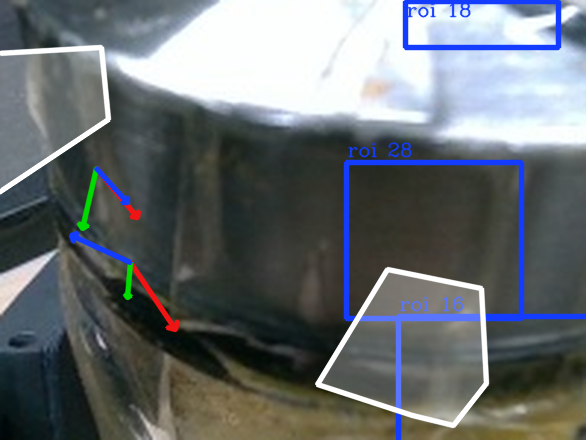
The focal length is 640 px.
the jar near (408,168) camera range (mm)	44
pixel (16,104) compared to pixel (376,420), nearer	pixel (376,420)
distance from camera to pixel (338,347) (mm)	52
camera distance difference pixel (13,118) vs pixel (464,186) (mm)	124
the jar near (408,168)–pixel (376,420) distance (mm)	23
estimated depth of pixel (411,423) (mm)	55
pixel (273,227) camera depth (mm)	47
